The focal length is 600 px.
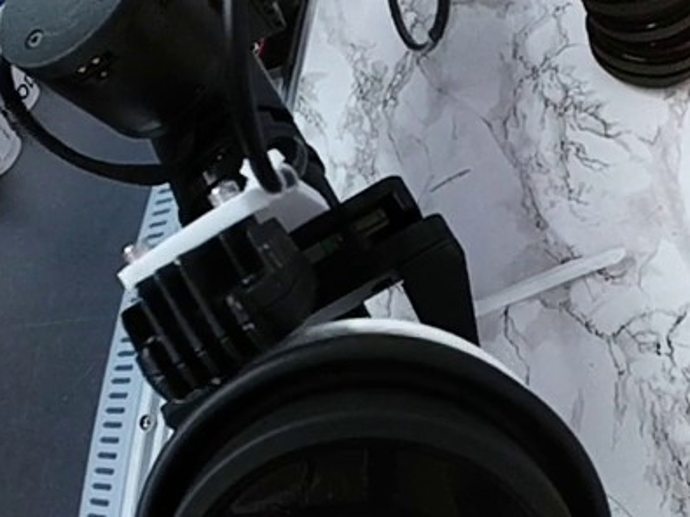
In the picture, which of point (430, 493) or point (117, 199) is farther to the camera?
point (117, 199)

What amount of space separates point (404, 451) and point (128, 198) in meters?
0.462

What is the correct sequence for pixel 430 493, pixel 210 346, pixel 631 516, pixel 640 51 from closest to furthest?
pixel 430 493 < pixel 210 346 < pixel 631 516 < pixel 640 51

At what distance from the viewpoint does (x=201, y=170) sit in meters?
0.209

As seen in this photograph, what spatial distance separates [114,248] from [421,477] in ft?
1.436

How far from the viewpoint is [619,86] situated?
14.68 inches

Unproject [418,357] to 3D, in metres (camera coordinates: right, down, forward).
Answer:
(0.012, 0.016, 0.094)

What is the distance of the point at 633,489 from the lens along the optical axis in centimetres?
25.1

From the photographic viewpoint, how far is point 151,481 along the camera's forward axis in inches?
3.73

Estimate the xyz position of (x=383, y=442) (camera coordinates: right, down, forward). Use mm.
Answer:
(5, 26, 84)

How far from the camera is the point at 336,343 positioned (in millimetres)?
96

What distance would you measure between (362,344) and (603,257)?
261 mm

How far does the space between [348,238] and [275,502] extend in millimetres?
107

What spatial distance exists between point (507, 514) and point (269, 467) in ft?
0.120

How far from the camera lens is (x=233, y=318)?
11.0 cm

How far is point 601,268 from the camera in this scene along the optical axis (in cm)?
31.2

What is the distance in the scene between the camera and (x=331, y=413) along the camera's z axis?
3.36 inches

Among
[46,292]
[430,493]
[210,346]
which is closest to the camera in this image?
[430,493]

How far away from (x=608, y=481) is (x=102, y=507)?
31.0 cm

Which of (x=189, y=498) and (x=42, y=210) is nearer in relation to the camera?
(x=189, y=498)

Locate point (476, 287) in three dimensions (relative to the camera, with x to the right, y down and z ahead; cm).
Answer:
(7.5, 1.6, 33.7)

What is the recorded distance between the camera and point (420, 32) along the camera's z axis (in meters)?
0.469

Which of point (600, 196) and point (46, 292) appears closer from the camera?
point (600, 196)
